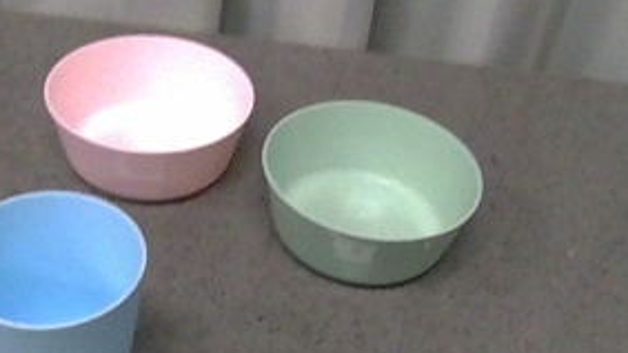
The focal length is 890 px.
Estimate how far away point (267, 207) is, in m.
0.511
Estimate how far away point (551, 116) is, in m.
0.627
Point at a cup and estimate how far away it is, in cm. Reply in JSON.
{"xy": [47, 263], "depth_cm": 38.7}
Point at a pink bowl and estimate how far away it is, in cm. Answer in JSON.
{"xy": [152, 112], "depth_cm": 56.0}
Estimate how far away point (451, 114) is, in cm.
61.5
